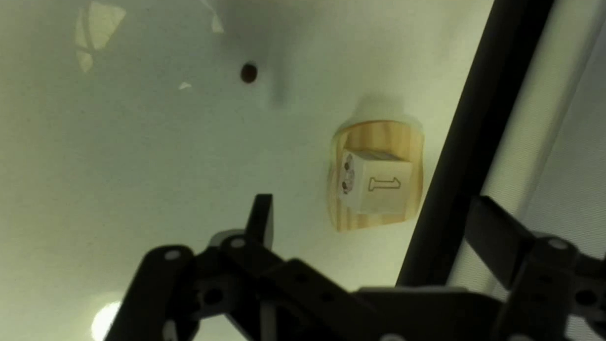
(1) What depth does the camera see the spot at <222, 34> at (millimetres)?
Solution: 189mm
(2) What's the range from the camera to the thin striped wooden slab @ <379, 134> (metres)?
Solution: 0.226m
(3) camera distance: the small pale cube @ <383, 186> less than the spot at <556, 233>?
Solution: yes
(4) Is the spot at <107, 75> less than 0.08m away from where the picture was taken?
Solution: no
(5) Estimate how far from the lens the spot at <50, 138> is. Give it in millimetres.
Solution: 180mm
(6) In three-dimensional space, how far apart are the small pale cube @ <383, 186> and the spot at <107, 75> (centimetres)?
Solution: 15.3cm
